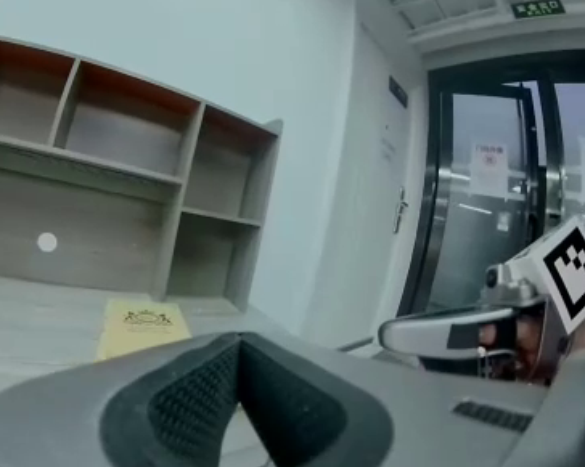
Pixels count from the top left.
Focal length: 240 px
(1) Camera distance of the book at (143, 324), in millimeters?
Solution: ~369 mm
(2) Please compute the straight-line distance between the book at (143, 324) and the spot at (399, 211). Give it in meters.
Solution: ~1.636 m
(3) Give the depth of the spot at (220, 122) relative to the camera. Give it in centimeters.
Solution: ~60.2 cm
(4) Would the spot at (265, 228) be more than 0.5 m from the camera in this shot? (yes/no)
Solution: yes
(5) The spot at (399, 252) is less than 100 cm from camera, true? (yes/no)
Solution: no
